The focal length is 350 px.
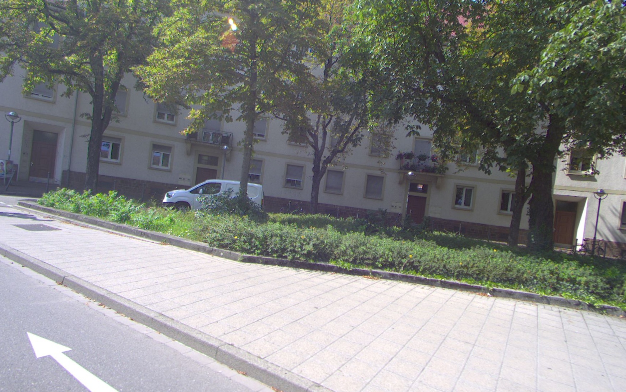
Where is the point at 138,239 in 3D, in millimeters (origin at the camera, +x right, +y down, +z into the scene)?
(-3934, 953, 8125)

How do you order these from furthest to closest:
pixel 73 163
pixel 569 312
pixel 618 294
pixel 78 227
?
pixel 73 163
pixel 78 227
pixel 618 294
pixel 569 312

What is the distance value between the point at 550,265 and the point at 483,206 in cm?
1940

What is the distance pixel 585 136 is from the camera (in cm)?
635

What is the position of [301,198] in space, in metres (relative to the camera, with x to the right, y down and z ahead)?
(-0.85, 0.22, 26.23)

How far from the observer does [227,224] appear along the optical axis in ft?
23.7

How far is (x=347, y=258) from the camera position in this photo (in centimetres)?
664

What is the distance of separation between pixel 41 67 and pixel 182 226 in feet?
42.8

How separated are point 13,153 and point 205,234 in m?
20.4

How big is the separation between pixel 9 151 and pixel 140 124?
692 cm

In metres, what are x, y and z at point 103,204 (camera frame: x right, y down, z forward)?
(-5.99, 0.25, 10.37)

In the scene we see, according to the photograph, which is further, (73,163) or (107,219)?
(73,163)

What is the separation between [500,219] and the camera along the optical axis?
23.8m

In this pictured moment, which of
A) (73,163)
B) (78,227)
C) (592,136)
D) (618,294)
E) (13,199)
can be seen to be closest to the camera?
(618,294)

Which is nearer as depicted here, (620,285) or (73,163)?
(620,285)

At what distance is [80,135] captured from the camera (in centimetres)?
2271

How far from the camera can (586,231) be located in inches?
858

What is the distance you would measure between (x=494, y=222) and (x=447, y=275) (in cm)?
2023

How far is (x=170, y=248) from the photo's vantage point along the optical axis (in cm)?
746

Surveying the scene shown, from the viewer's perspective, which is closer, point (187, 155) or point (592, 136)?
point (592, 136)

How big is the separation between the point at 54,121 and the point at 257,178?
12522 millimetres

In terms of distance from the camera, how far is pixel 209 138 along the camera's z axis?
2545cm

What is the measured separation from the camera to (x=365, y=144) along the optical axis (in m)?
26.1
